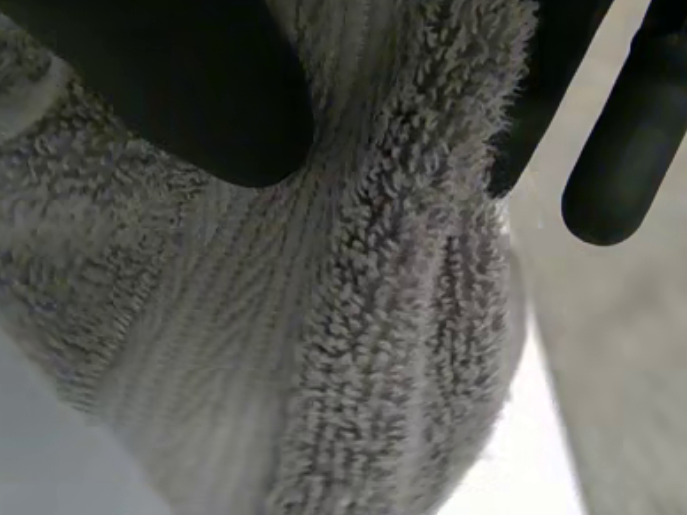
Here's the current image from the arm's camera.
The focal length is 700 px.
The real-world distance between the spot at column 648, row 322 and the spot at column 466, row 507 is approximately 26.1 cm.
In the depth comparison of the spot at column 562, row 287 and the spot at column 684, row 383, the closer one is the spot at column 684, row 383.
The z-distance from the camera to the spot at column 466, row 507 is 44.5 cm.
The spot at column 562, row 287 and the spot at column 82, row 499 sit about 50.0 cm from each other.
